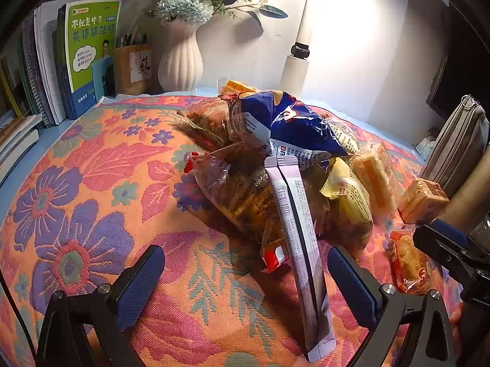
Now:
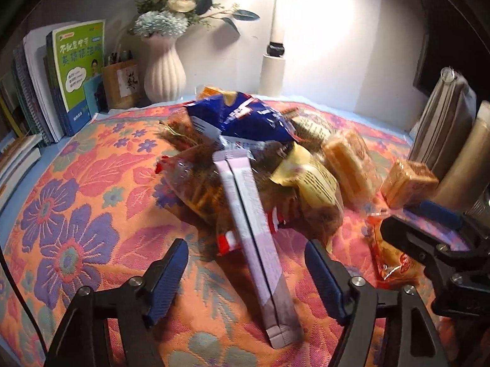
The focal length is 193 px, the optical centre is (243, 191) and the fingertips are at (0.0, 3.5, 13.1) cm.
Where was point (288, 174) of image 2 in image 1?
[334, 187]
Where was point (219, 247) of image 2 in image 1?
[265, 262]
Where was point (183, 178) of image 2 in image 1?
[219, 181]
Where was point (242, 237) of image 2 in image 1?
[294, 254]
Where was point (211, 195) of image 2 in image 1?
[254, 203]
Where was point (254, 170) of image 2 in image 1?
[302, 180]
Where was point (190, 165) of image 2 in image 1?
[227, 166]
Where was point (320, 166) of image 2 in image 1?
[357, 180]
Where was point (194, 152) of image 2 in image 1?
[230, 151]
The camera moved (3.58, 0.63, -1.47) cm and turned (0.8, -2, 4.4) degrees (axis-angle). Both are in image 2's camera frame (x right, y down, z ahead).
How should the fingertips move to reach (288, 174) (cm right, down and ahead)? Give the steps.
Match in image 1: (334, 187)
Lens distortion: too large to triangulate
Estimated depth ≈ 13.6 cm
Right of the camera = (x − centre x) × depth / focal length = (288 − 243) × 13.6 / 193 = 3.2 cm
Down from the camera = (y − centre y) × depth / focal length = (174 − 191) × 13.6 / 193 = -1.2 cm
Offset = (right, down, depth) − fingertips = (3.2, -1.2, 13.6) − (0.0, 3.5, 13.1) = (3.2, -4.7, 0.5) cm
Would closing now pinch that exact spot? no
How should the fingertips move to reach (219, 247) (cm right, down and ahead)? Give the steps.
Match in image 1: (265, 262)
Lens distortion: small
Without the rotation = (265, 262) rotated by (-0.8, 2, -4.4) degrees = (278, 263)
Parallax in x = 278 − 219 = 59 px
Pixels from centre = 278 − 243 = 35 px
Depth = (focal length × move right − pixels from centre × move ahead) / parallax = (193 × 3.58 − 35 × (-1.47)) / 59 = (690.94 − (-51.45)) / 59 = 742.39 / 59 = 12.6 cm
Right of the camera = (x − centre x) × depth / focal length = (219 − 243) × 12.6 / 193 = -1.6 cm
Down from the camera = (y − centre y) × depth / focal length = (247 − 191) × 12.6 / 193 = 3.7 cm
Offset = (right, down, depth) − fingertips = (-1.6, 3.7, 12.6) − (0.0, 3.5, 13.1) = (-1.6, 0.2, -0.5) cm
Would closing now pinch that exact spot? yes
